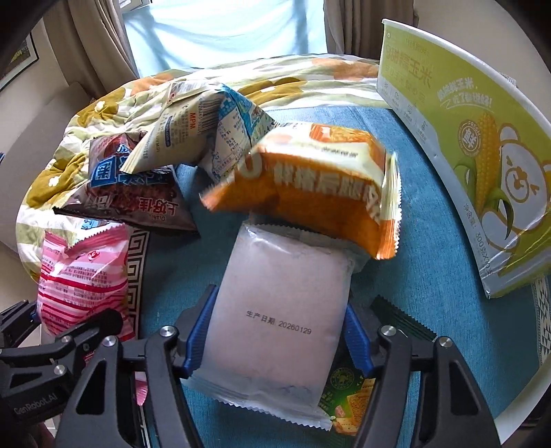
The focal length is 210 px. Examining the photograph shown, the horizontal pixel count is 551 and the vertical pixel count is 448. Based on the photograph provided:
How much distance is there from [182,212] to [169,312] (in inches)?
3.10

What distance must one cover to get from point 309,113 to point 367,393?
0.281 metres

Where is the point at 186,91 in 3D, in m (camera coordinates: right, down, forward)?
(-0.069, -0.110, 0.124)

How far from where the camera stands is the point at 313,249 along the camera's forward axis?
0.362 ft

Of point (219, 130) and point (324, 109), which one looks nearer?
point (219, 130)

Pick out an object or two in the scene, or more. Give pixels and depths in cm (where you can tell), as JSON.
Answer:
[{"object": "dark green cracker packet", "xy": [348, 396], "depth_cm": 8.6}, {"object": "pale frosted snack packet", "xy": [279, 310], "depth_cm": 9.4}, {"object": "blue patterned cloth", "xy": [430, 276], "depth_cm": 12.2}, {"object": "orange cake packet", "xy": [310, 186], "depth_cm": 11.2}, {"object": "green corn box", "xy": [482, 145]}]

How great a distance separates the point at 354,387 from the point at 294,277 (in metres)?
0.073

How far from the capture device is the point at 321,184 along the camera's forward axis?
0.109m

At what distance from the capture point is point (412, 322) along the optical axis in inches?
4.21

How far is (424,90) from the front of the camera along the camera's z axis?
0.132 metres

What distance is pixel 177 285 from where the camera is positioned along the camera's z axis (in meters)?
0.144

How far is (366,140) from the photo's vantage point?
119mm

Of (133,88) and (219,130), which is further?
(133,88)

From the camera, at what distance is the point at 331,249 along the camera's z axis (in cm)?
11.1

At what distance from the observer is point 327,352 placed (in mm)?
89

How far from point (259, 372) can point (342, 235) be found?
8.7cm

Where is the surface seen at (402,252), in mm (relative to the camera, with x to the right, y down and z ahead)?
(92, 13, 134)

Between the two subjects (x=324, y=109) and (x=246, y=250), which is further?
(x=324, y=109)
